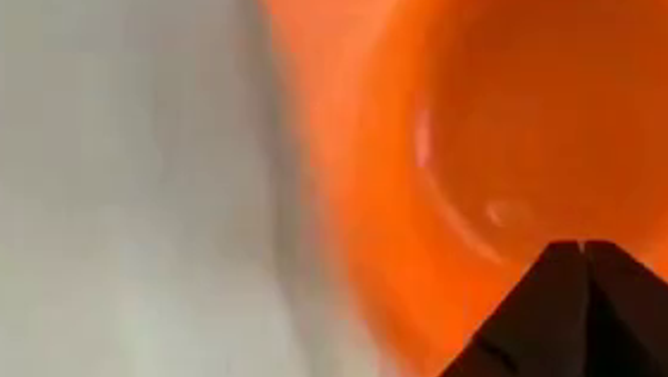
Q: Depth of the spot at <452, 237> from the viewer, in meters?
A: About 0.156 meters
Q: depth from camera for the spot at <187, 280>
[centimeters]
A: About 16.7 centimeters
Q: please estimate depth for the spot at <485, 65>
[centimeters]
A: About 14.6 centimeters
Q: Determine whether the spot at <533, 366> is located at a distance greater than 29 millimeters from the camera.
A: Yep
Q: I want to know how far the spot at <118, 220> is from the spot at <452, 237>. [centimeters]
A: About 6.6 centimeters
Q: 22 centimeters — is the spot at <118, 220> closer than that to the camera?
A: Yep
